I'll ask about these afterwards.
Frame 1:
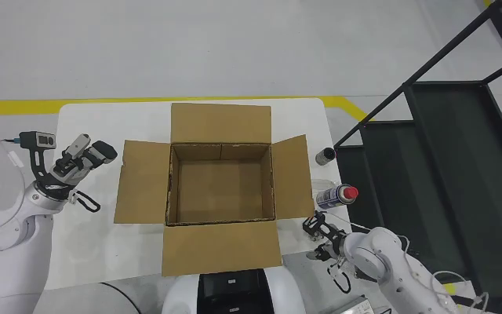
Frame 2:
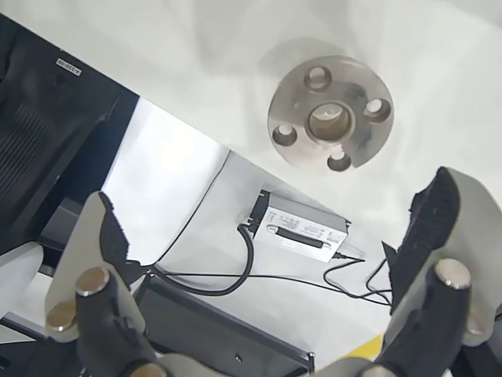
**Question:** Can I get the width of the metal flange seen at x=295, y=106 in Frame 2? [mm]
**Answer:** 55 mm.

